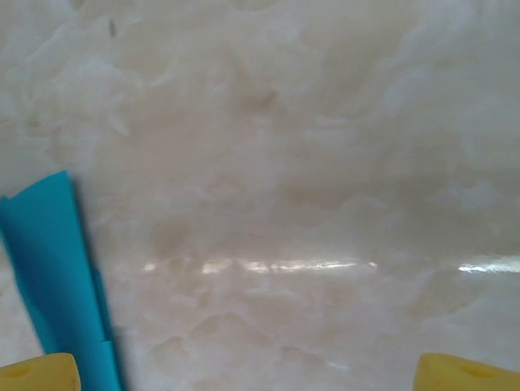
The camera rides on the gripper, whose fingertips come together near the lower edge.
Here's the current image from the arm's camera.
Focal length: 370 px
Operator: How far does the part-folded teal paper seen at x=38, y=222 sit to either side of the jaws?
[A] right 12.4 cm
[B] left 12.4 cm
Robot: [B]
Operator: how far ahead of the gripper tips is the part-folded teal paper along its axis
[A] 13.4 cm
[B] 27.1 cm
Robot: [A]
